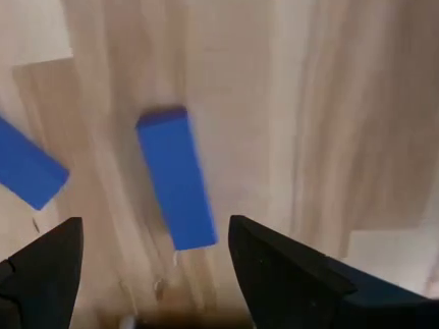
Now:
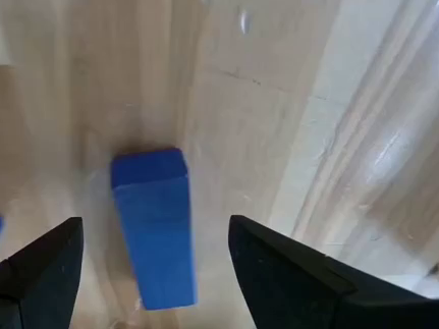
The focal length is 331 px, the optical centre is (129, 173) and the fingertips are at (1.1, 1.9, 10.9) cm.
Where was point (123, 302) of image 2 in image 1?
[163, 258]
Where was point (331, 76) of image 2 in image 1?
[284, 44]
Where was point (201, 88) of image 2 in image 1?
[192, 64]
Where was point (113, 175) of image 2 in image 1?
[140, 131]
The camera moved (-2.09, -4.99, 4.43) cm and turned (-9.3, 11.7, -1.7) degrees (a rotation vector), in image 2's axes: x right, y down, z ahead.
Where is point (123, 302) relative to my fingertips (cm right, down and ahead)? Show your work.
Same point in image 1: (163, 258)
Lens distortion: small
Corrected for the turn = (163, 258) rotated by (9.3, -11.7, 1.7) degrees = (93, 202)
Shift in y = 202 - 302 = -100 px
Pixels from centre = 202 - 173 = 29 px
Depth = (focal length * move down - pixels from centre * move ahead) / shift = (331 * (-4.99) - 29 * 4.43) / (-100) = (-1651.69 - 128.47) / (-100) = -1780.16 / (-100) = 17.8 cm
Right of the camera = (x - centre x) * depth / focal length = (123 - 129) * 17.8 / 331 = -0.3 cm
Down from the camera = (y - centre y) * depth / focal length = (302 - 173) * 17.8 / 331 = 6.9 cm
Offset = (right, down, depth) - fingertips = (-0.3, 6.9, 17.8) - (1.1, 1.9, 10.9) = (-1.4, 5.0, 6.9) cm
Would closing now pinch that exact spot? no
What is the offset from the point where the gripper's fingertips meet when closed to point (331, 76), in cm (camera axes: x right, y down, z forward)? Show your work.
Same point in image 1: (284, 44)
Lens distortion: small
Corrected for the turn = (284, 44) rotated by (9.3, -11.7, 1.7) degrees = (221, -6)
Shift in x = 221 - 331 = -110 px
Pixels from centre = 221 - 129 = 92 px
Depth = (focal length * move right - pixels from centre * move ahead) / shift = (331 * (-2.09) - 92 * 4.43) / (-110) = (-691.79 - 407.56) / (-110) = -1099.35 / (-110) = 10.0 cm
Right of the camera = (x - centre x) * depth / focal length = (331 - 129) * 10.0 / 331 = 6.1 cm
Down from the camera = (y - centre y) * depth / focal length = (76 - 173) * 10.0 / 331 = -2.9 cm
Offset = (right, down, depth) - fingertips = (6.1, -2.9, 10.0) - (1.1, 1.9, 10.9) = (5.0, -4.8, -0.9) cm
Would closing now pinch that exact spot? no
